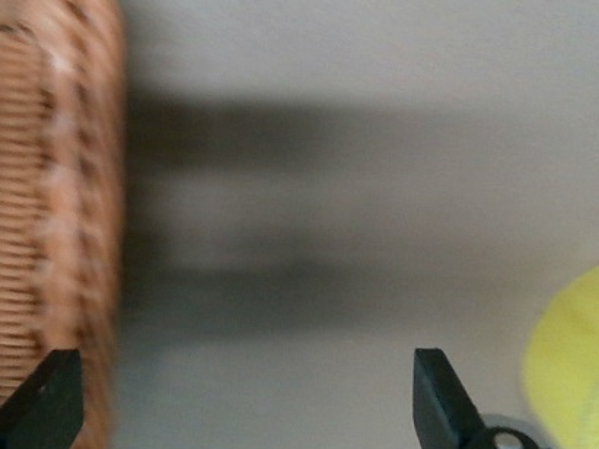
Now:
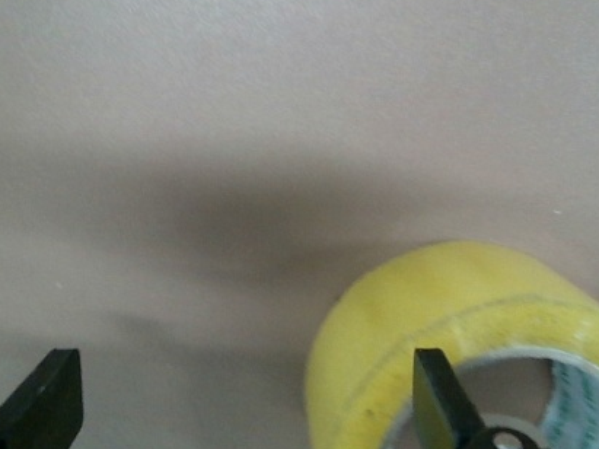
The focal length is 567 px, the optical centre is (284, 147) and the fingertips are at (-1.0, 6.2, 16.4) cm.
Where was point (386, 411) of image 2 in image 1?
out of view
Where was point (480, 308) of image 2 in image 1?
out of view
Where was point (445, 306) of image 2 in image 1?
out of view
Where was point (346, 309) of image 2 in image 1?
[553, 321]
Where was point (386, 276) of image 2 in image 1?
[581, 294]
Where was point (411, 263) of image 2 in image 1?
[598, 282]
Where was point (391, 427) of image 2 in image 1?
out of view
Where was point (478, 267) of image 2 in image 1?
out of view
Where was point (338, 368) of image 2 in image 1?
[569, 367]
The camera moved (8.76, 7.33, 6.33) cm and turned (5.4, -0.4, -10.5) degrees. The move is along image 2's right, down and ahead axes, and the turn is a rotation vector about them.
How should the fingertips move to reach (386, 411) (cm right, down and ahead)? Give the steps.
Same point in image 1: out of view, so can't triangulate
Depth: about 15.4 cm
Right of the camera = (x - centre x) * depth / focal length = (386 - 284) * 15.4 / 567 = 2.8 cm
Down from the camera = (y - centre y) * depth / focal length = (411 - 147) * 15.4 / 567 = 7.2 cm
Offset = (right, down, depth) - fingertips = (2.8, 7.2, 15.4) - (-1.0, 6.2, 16.4) = (3.8, 1.0, -1.0) cm
Would the fingertips close on that exact spot? maybe
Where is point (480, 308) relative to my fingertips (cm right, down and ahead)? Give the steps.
Same point in image 1: out of view, so can't triangulate
Depth: about 15.0 cm
Right of the camera = (x - centre x) * depth / focal length = (480 - 284) * 15.0 / 567 = 5.2 cm
Down from the camera = (y - centre y) * depth / focal length = (308 - 147) * 15.0 / 567 = 4.3 cm
Offset = (right, down, depth) - fingertips = (5.2, 4.3, 15.0) - (-1.0, 6.2, 16.4) = (6.2, -1.9, -1.4) cm
Would the fingertips close on that exact spot? no
